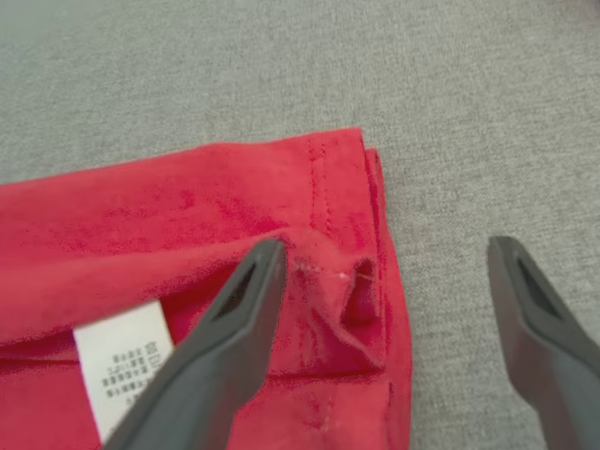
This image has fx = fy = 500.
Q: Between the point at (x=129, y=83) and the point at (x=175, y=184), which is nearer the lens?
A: the point at (x=175, y=184)
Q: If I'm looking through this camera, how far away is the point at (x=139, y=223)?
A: 156 millimeters
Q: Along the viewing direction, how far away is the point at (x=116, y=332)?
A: 133 millimeters
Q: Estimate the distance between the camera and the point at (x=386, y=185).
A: 159 millimeters
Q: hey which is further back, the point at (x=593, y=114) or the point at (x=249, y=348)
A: the point at (x=593, y=114)
